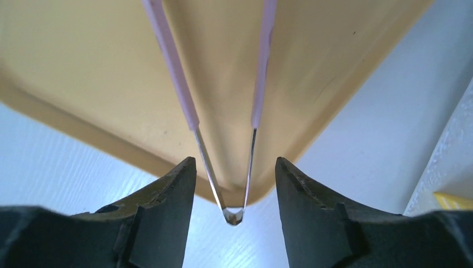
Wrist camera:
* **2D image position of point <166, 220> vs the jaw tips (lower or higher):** lower
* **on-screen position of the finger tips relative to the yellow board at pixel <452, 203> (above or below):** above
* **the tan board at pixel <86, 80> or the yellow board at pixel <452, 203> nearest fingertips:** the tan board
